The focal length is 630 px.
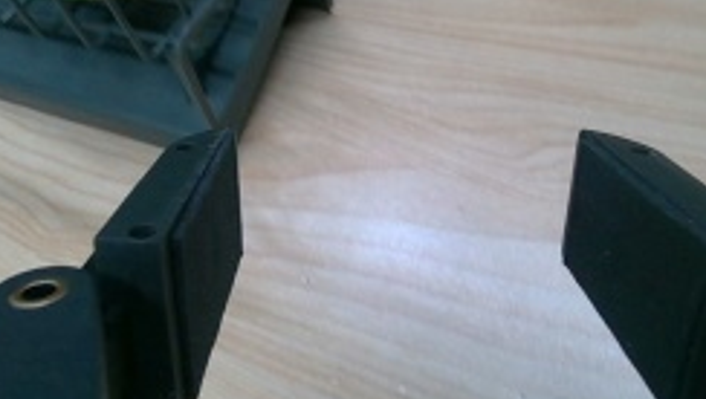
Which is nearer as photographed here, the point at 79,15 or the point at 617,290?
the point at 617,290

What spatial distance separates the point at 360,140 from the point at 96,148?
112 millimetres

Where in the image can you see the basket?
(99, 24)

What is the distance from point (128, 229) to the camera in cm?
7.4

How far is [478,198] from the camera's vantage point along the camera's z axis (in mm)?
214

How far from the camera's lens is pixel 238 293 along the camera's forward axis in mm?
212

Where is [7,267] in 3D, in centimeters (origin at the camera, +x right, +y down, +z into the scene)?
(-12.9, 2.5, 23.7)

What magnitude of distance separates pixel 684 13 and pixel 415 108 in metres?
0.113

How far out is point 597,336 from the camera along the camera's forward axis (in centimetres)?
18.2

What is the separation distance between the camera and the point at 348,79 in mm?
256

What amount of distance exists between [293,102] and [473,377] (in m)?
0.129

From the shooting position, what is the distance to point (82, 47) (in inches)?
10.36

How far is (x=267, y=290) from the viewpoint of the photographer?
0.211m

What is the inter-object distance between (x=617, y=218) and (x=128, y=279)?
67mm

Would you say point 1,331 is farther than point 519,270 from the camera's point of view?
No

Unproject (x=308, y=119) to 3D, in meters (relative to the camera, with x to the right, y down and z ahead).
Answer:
(-0.018, -0.032, 0.248)

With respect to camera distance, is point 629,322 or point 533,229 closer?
point 629,322

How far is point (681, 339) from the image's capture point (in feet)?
0.256
